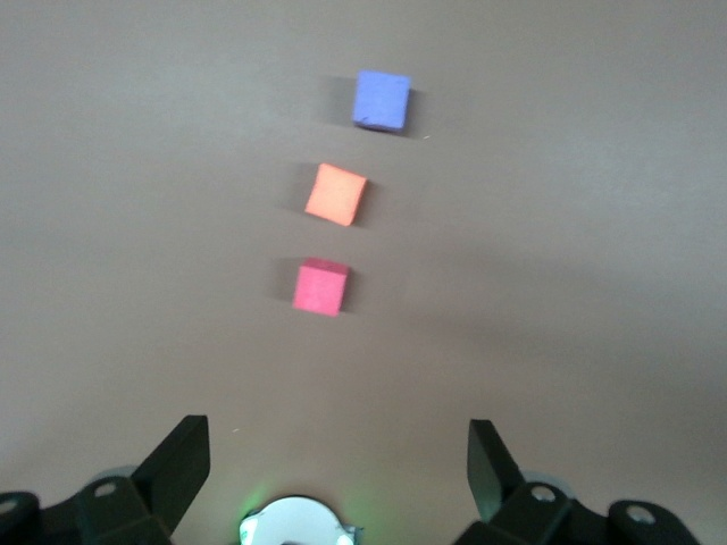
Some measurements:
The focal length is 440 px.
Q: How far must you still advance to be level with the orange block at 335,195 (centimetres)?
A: 40 centimetres
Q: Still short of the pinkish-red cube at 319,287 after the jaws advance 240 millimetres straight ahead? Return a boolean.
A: true
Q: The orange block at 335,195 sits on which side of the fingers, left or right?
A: left
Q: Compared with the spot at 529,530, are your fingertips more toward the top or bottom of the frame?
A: top
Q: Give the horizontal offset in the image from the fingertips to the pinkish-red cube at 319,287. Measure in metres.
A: 0.05 metres to the left
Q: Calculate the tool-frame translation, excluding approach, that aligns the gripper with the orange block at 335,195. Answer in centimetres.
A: 3 centimetres to the left; 13 centimetres up
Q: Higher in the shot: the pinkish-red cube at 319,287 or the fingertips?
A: the pinkish-red cube at 319,287
